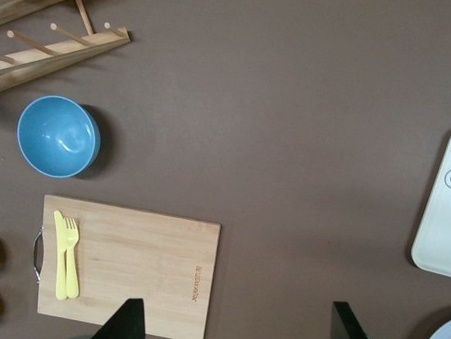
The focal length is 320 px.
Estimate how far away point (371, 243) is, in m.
0.583
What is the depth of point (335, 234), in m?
0.583
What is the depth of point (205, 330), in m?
0.619
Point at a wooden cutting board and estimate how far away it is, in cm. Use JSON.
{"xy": [154, 257], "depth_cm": 59.1}
